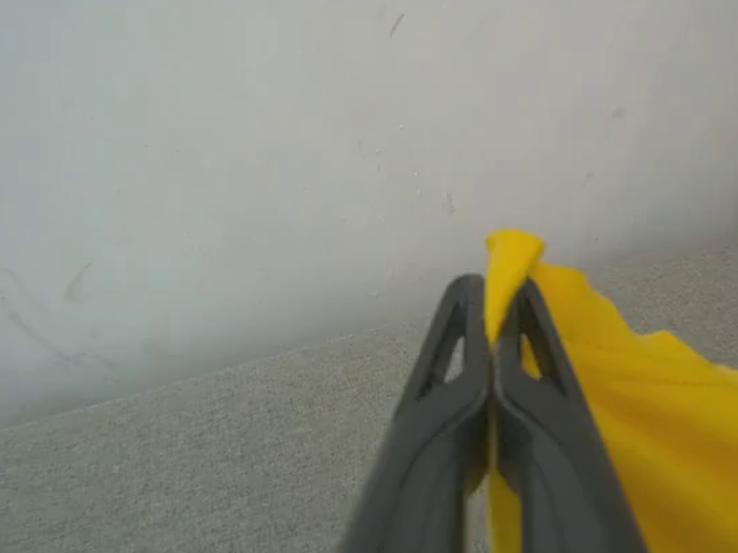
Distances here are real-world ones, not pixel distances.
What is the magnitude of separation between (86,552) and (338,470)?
0.093m

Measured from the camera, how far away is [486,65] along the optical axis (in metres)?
0.381

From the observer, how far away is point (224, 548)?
0.897 ft

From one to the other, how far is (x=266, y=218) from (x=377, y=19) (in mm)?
139

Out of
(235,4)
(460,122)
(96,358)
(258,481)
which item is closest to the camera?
(258,481)

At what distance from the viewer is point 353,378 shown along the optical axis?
33.5 cm

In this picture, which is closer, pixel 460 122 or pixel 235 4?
pixel 235 4

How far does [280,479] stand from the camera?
29.5cm

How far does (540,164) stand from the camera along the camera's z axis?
0.435 meters

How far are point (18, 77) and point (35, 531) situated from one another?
20.2 centimetres

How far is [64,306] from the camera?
0.440 m

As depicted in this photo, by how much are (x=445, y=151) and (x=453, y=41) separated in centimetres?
7.2

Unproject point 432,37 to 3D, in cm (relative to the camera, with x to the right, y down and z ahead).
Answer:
(3.4, -13.2, 36.4)

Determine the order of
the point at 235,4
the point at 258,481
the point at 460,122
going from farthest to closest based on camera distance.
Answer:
the point at 460,122 → the point at 235,4 → the point at 258,481

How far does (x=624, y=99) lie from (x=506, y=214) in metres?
0.112

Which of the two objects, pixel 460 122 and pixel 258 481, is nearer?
pixel 258 481

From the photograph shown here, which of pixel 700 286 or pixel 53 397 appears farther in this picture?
pixel 53 397

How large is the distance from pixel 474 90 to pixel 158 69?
16.9 cm

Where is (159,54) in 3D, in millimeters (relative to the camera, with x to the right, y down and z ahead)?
(-102, -110, 349)

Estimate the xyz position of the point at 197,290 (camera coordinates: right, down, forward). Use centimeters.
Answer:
(-10.2, 0.7, 45.0)

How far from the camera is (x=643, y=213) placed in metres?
0.483

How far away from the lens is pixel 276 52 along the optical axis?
358 millimetres

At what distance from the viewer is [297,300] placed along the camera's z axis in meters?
0.469
